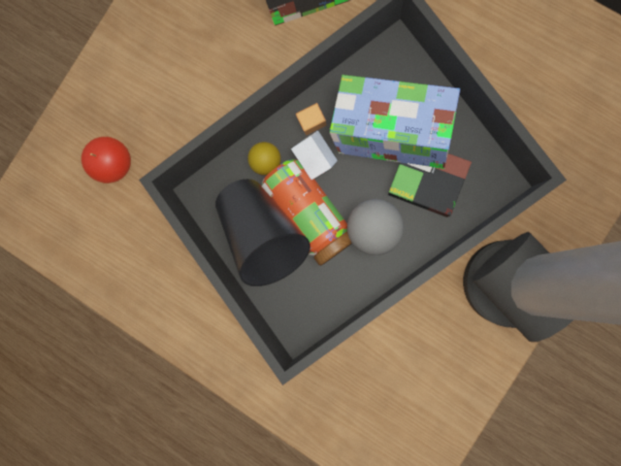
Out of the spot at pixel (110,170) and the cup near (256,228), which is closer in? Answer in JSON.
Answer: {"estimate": "cup near (256,228)"}
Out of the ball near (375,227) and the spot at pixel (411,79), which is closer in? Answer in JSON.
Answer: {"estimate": "ball near (375,227)"}
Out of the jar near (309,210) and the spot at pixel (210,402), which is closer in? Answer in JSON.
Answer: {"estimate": "jar near (309,210)"}
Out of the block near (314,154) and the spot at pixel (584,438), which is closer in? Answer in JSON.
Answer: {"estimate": "block near (314,154)"}
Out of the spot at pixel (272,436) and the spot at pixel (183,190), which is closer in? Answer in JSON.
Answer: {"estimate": "spot at pixel (183,190)"}
